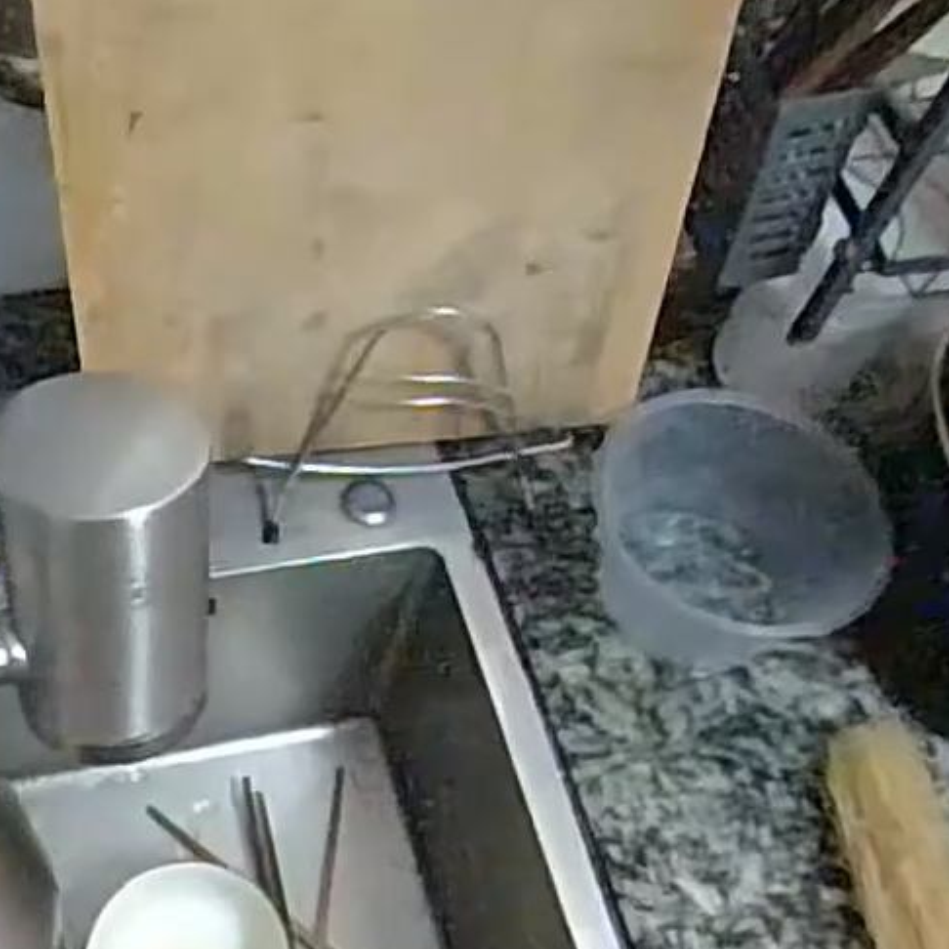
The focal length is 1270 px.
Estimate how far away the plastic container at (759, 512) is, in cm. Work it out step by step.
Opposite edges: (597, 530), (892, 530)
Physical size ≈ 15.0 cm
Apparent size = 892 - 597 = 295 px
Distance from the camera = focal length · physical size / apparent size = 1270 · 15.0 / 295 = 64.6 cm
